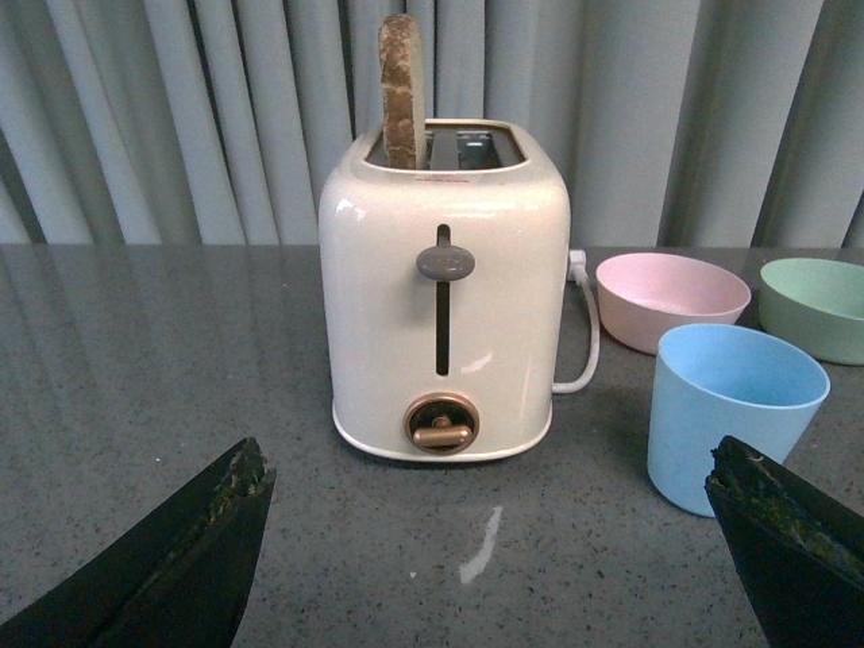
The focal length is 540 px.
> With the gripper opened to 6 cm, will the toaster fit between the fingers? True or false?
False
> If you stretched a string from the toaster at (446, 255) straight to the bread slice at (400, 46), how long would it be? (Unit: cm)
Going straight from the toaster at (446, 255) to the bread slice at (400, 46) covers 13.5 cm.
